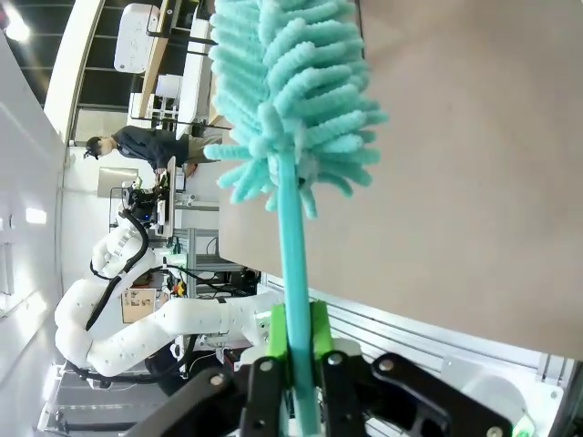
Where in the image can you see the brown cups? I don't see the brown cups anywhere in the frame.
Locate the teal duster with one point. (283, 101)
